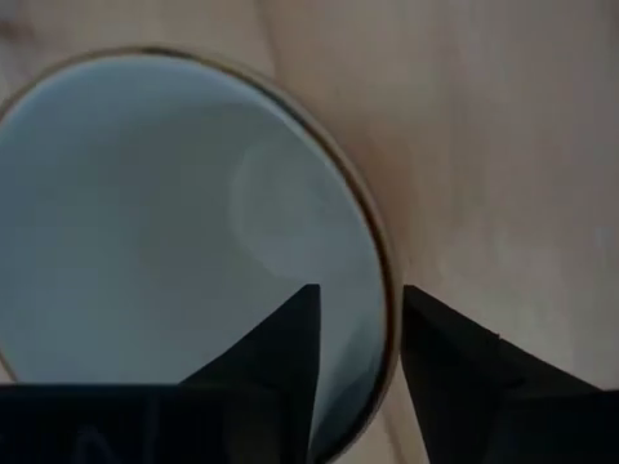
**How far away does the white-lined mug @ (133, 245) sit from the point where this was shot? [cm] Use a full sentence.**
The white-lined mug @ (133, 245) appears at a camera distance of 14.3 cm.

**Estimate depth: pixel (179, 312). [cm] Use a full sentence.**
From the lens, pixel (179, 312) is about 15.0 cm away.

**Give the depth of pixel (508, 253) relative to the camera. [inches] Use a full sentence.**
In camera coordinates, pixel (508, 253) has a depth of 6.8 in.

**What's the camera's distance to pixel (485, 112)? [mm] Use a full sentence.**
Pixel (485, 112) lies at roughly 165 mm from the camera.

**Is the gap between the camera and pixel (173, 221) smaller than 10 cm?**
nope

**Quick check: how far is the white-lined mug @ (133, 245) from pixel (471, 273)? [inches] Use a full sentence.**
The distance separating the white-lined mug @ (133, 245) and pixel (471, 273) is roughly 5.3 in.

